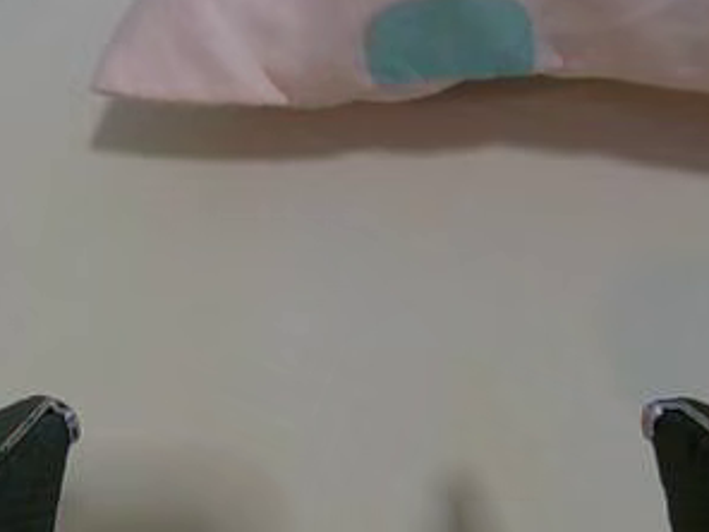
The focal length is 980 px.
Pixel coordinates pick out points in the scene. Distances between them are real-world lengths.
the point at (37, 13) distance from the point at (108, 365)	0.13 m.
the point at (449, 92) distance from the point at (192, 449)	0.12 m.
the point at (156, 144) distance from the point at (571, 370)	0.12 m.
